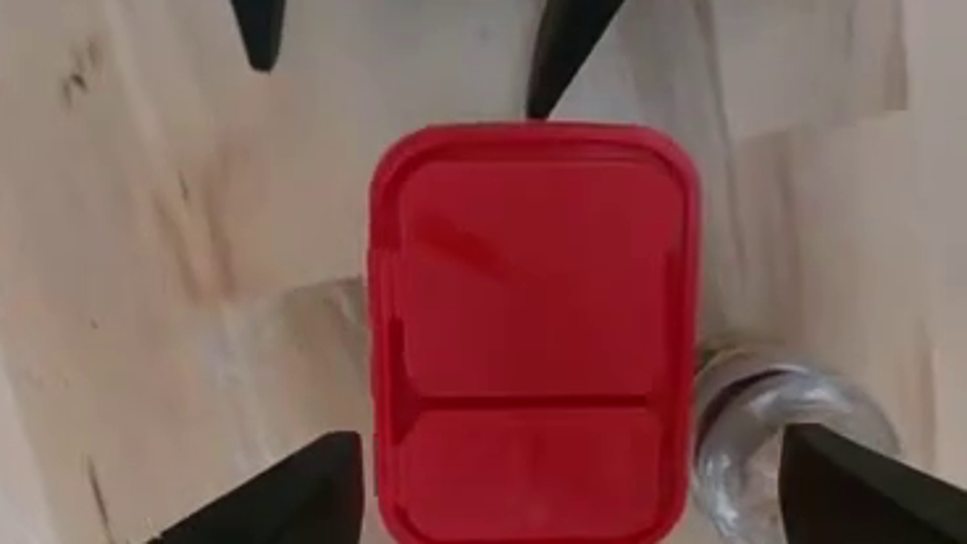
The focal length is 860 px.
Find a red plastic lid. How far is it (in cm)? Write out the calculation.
Pixel: (532, 337)
Endpoints: (371, 341), (695, 341)
Size in pixels = 695 - 371 = 324 px
Physical size: about 4.7 cm
Distance from the camera = focal length * physical size / size in pixels = 860 * 4.7 / 324 = 12.5 cm
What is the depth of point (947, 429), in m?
0.218
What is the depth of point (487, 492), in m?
0.128
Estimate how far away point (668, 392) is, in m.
0.127
